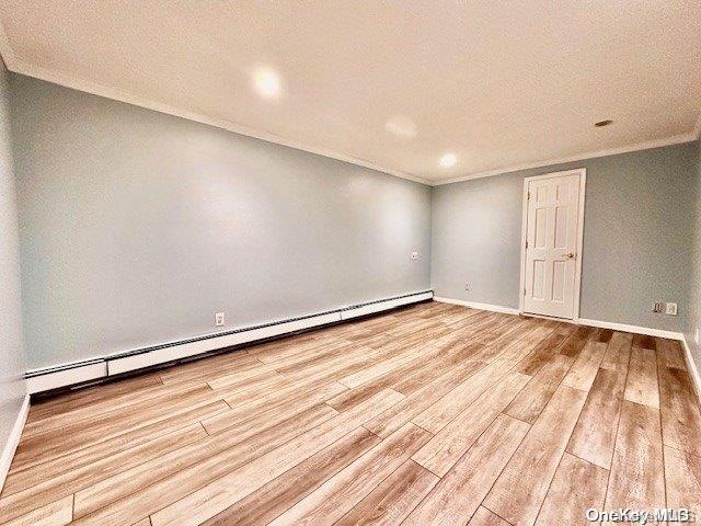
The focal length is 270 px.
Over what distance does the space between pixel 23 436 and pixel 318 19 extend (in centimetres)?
286

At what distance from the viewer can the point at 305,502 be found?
3.75 feet

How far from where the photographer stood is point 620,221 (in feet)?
11.2

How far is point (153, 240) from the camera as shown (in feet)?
7.77

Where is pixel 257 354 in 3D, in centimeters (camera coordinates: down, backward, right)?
(92, -275, -93)

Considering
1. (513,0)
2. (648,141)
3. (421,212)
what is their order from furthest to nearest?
1. (421,212)
2. (648,141)
3. (513,0)

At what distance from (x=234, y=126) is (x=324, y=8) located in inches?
69.0

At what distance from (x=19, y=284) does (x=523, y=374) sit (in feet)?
12.3

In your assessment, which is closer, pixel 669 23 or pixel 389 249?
pixel 669 23

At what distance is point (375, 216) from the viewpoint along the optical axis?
169 inches

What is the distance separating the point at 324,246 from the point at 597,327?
3.76 metres

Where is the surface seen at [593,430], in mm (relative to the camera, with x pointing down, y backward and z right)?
(980, -1603, 1423)

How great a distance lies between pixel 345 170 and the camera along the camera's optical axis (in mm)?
3855

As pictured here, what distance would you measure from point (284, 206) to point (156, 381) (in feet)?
6.76

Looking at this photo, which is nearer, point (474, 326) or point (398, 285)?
point (474, 326)

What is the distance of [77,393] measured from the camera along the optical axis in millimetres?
2010

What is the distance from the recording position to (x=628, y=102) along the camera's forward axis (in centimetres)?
230

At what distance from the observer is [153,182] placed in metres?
2.37

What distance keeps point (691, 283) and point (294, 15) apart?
4288 mm

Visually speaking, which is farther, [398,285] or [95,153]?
[398,285]

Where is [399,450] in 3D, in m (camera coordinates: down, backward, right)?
(0.99, -1.44, 0.26)

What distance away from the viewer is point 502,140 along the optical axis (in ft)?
10.5

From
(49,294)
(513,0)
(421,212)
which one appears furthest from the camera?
(421,212)
